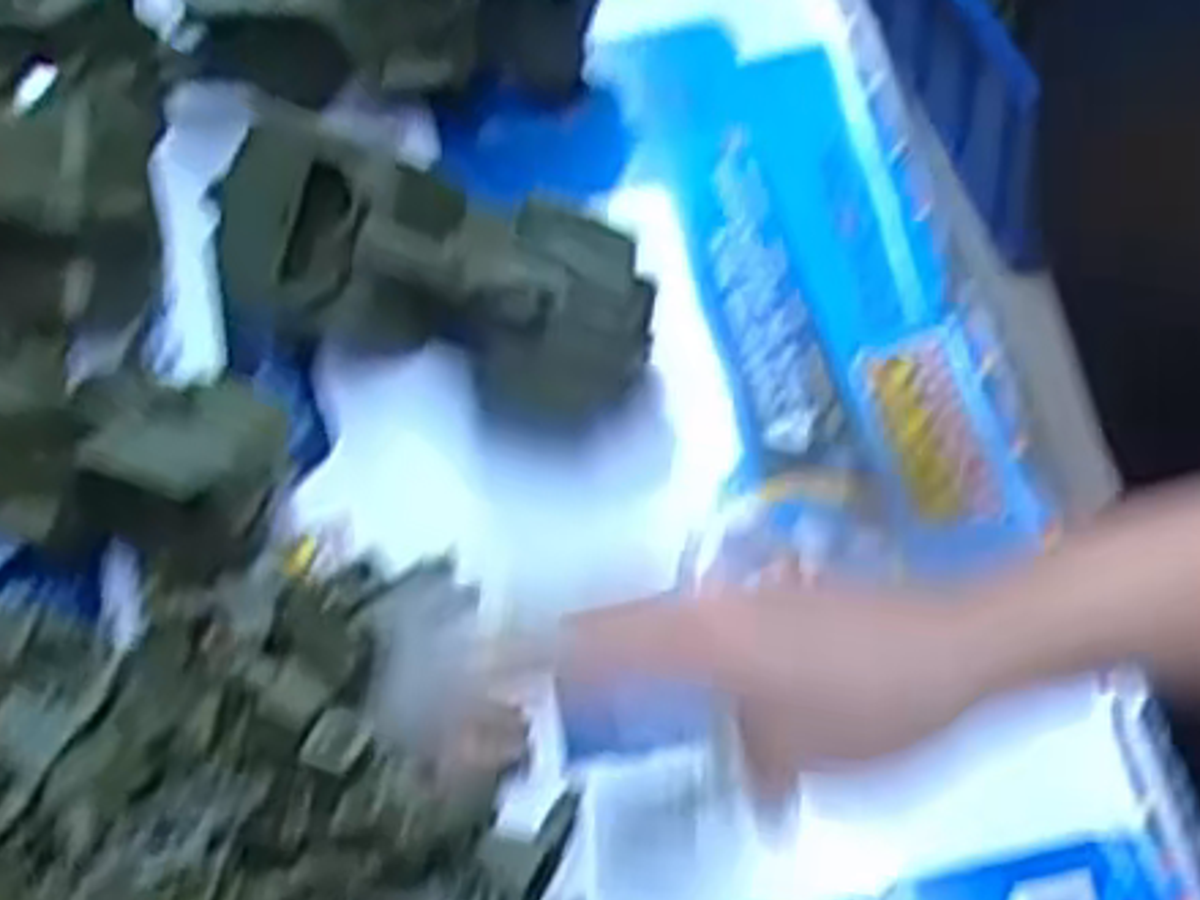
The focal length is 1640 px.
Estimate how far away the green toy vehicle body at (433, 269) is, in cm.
63.4
